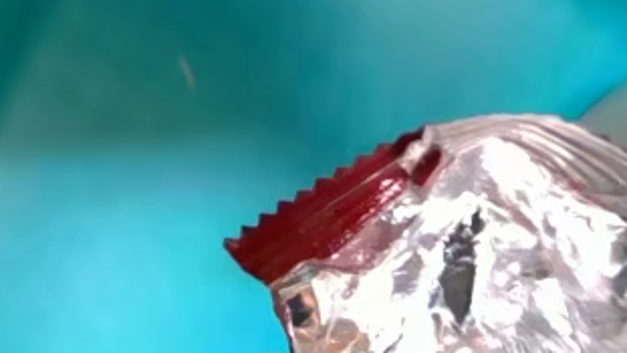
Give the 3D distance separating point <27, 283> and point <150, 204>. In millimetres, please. 52 mm
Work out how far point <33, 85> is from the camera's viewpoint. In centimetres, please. 19.3 cm
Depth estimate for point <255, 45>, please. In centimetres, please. 19.8 cm
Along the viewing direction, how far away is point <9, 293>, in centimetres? 22.4 cm
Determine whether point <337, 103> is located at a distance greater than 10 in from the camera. Nope
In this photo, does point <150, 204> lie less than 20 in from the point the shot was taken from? Yep
